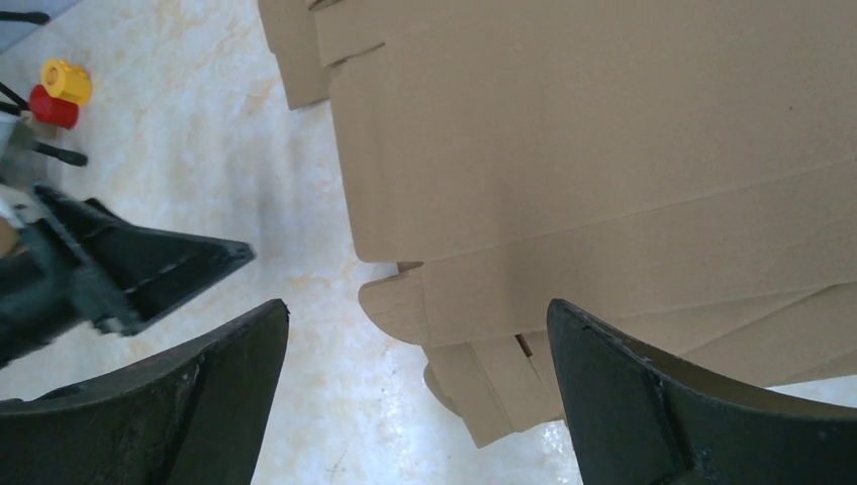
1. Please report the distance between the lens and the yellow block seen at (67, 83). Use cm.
55.7
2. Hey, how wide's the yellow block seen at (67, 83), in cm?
4.6
